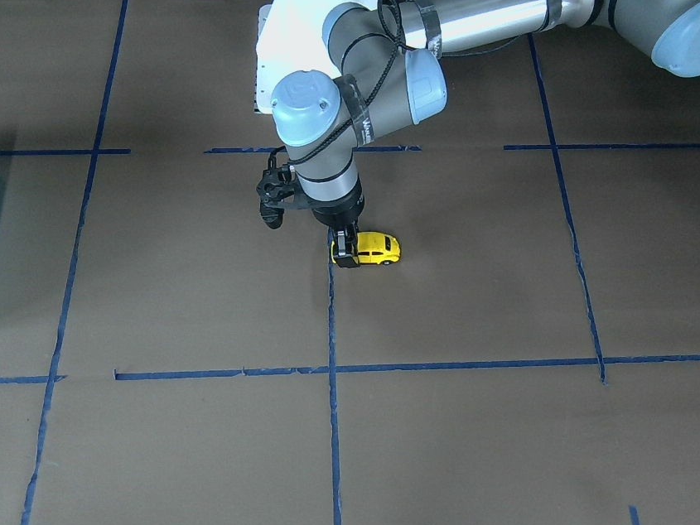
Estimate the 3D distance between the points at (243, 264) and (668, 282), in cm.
67.9
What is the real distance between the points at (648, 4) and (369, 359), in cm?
58.1
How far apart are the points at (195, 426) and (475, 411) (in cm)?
39.2
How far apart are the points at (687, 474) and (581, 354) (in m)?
0.211
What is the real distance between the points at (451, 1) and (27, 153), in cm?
73.6
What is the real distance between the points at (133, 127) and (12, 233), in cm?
26.7
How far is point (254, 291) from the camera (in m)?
0.880
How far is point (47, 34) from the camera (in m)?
1.072
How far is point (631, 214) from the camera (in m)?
0.969
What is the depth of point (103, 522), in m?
0.738
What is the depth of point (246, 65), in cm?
106.6
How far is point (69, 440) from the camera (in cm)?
78.1
